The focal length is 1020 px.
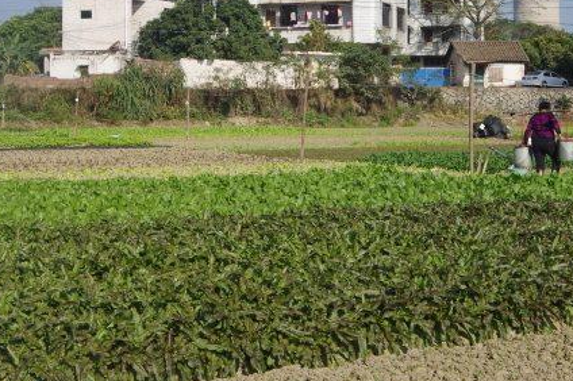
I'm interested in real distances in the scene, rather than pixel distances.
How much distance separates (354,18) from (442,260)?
48995 mm

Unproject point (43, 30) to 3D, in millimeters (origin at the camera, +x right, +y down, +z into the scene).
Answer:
(-17672, -11738, 74665)

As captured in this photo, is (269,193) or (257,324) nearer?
(257,324)

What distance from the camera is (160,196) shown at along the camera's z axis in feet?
43.8

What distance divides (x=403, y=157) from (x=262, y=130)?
628 inches

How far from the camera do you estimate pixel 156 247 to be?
28.0 feet

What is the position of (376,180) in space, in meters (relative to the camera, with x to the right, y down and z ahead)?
(1.38, -0.16, 15.60)

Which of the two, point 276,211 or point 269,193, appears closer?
point 276,211

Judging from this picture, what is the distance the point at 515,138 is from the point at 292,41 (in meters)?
26.3

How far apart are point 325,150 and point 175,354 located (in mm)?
20949

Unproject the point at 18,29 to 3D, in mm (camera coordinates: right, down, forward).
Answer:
(-19922, -12072, 76228)

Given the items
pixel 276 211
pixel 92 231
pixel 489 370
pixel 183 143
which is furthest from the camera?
pixel 183 143

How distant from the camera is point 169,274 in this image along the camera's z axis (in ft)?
24.1

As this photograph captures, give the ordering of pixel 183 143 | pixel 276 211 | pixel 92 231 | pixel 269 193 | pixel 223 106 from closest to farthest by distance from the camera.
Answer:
pixel 92 231
pixel 276 211
pixel 269 193
pixel 183 143
pixel 223 106

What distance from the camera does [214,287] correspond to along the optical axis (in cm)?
709

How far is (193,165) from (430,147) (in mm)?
8343

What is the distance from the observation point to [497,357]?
694 cm

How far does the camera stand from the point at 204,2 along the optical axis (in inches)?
1967

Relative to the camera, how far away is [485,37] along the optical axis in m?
60.3

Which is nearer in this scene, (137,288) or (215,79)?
(137,288)

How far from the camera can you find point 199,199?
12875 millimetres

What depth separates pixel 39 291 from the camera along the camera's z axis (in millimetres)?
6766

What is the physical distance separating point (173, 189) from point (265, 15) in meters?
45.8
